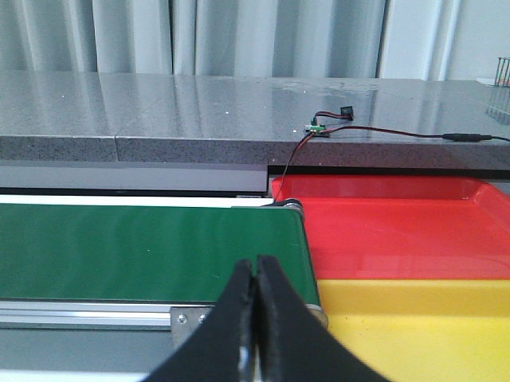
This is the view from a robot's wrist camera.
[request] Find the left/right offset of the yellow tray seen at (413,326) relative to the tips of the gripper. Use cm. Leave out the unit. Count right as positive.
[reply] 14.1
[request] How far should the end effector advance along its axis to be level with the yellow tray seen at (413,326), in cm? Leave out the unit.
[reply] 19.2
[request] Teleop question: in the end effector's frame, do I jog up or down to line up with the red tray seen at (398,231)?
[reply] down
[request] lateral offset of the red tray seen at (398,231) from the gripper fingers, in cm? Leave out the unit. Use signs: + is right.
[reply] 18.6
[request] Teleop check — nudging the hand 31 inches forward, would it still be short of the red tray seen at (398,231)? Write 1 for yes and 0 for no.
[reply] 0
